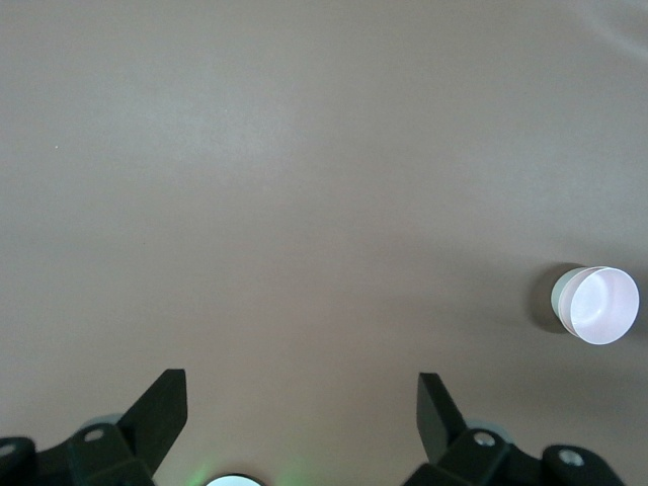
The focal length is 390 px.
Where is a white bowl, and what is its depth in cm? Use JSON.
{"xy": [569, 298], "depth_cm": 59.2}
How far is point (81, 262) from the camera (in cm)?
66.3
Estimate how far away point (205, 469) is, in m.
0.707
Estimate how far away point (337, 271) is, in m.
0.652
